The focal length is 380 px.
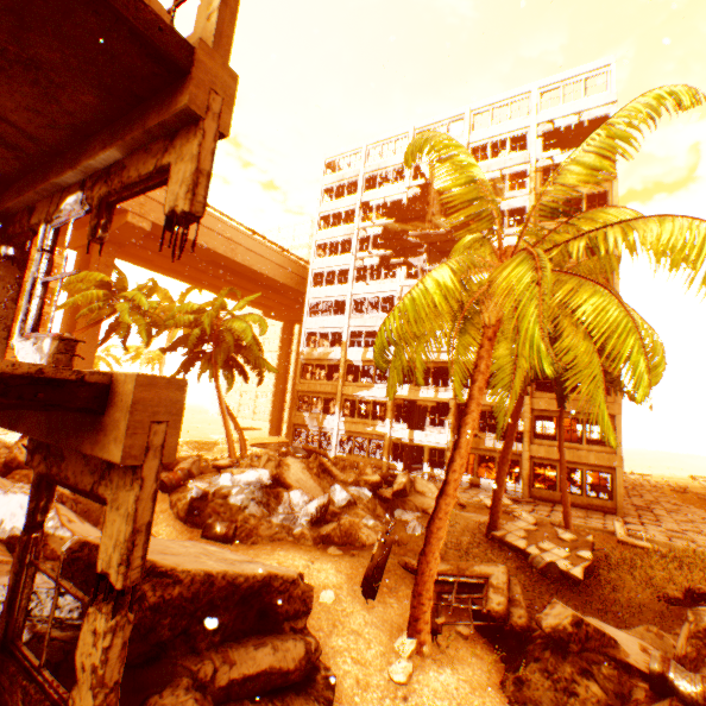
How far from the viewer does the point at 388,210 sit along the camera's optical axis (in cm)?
3734

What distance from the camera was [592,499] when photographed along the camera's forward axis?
22.6 metres

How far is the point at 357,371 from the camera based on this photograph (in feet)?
146

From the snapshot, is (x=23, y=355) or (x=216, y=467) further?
(x=216, y=467)

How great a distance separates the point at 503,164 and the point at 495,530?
2617 centimetres

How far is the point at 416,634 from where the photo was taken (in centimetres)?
693

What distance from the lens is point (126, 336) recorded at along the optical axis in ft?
74.7

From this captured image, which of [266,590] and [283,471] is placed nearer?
[266,590]

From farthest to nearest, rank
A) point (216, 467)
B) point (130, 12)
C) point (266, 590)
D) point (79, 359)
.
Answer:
point (79, 359), point (216, 467), point (266, 590), point (130, 12)

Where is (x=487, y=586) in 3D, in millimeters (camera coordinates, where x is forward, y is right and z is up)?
(8087, 2844, -4905)

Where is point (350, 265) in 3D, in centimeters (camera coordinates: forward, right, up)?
(3519, -25, 815)

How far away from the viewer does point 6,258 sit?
591cm

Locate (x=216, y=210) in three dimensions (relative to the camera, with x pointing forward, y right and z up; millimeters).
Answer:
(31567, -11337, 11883)

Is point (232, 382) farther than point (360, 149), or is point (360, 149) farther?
point (360, 149)

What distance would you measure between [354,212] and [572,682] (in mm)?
37503

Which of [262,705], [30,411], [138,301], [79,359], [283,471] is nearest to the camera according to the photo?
[30,411]

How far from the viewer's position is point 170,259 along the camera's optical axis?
35027mm

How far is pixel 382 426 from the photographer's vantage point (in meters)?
30.7

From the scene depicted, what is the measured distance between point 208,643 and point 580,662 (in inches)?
238

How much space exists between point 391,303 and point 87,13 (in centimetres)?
3486

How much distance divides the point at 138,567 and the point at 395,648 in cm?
590

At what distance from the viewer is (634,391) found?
15.2 feet

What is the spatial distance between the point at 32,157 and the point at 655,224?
804 centimetres
